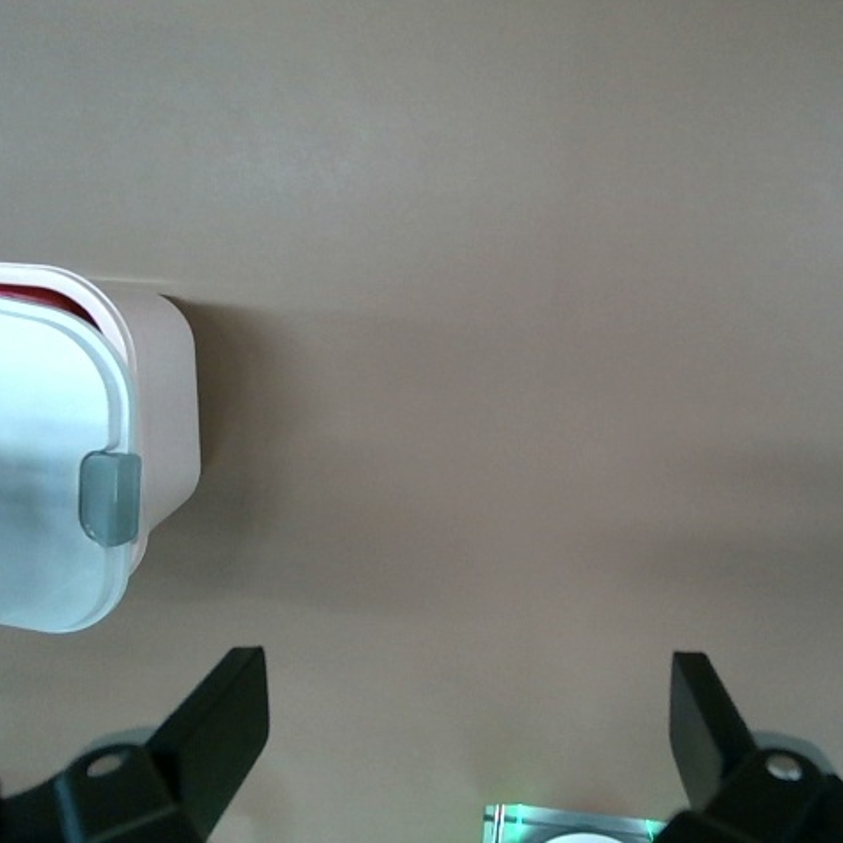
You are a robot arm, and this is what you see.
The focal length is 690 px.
Would the centre of the photo get closer to the grey clip if the grey clip were nudged slightly rightward?
Options: no | yes
yes
Seen through the front of a slide of this image, which side holds the grey clip, left or right?
Options: right | left
left
